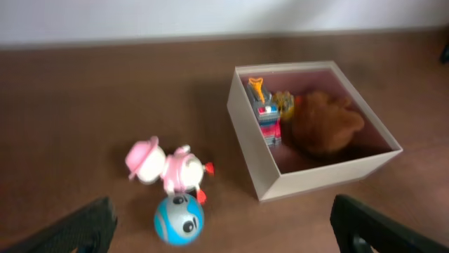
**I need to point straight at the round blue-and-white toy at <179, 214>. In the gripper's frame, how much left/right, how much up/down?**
Left: 2.0 inches, down: 4.9 inches.

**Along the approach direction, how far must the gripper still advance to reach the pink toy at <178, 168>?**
6.9 inches.

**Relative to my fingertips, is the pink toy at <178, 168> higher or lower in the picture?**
Higher.

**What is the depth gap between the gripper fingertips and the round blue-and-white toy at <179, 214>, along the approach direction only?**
4.4 inches.

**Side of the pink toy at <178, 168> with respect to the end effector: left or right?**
Left.

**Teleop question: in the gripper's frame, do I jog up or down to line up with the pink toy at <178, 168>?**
Down.

